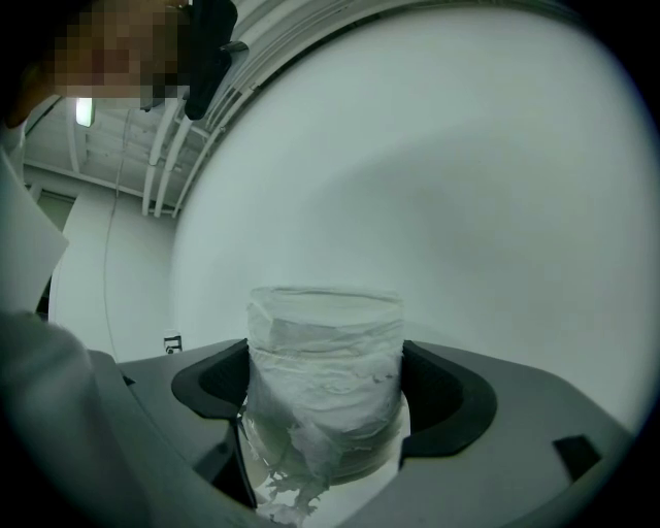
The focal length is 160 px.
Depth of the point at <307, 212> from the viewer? Its depth is about 22.8 centimetres.
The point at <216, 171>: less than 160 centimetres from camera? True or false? True.
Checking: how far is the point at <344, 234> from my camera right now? 18.9 centimetres or so.
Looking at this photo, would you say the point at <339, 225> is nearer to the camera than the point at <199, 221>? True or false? True.
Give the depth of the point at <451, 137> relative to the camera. That's 12.6 centimetres.
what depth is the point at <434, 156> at Depth: 13.7 centimetres.
